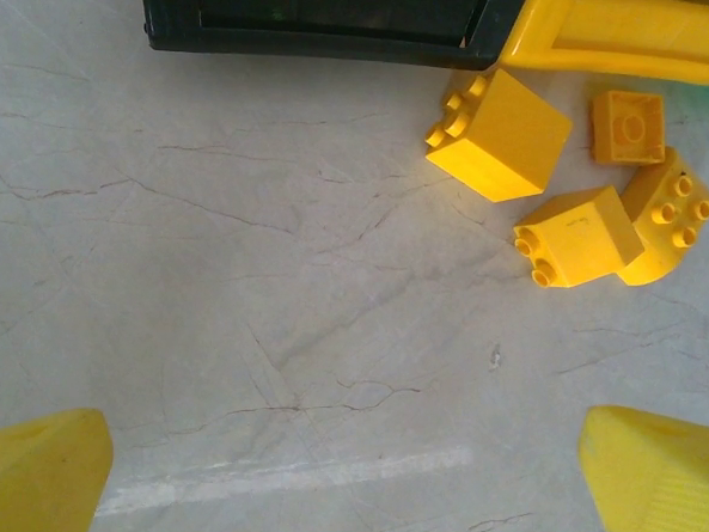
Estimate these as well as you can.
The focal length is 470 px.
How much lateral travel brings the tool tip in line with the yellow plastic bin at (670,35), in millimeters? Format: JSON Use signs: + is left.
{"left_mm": -128}
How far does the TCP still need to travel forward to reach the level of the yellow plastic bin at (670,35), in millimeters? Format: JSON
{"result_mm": 132}
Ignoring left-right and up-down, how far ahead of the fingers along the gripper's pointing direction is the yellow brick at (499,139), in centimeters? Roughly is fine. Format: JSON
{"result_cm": 10}
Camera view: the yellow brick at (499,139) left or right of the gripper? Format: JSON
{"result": "right"}
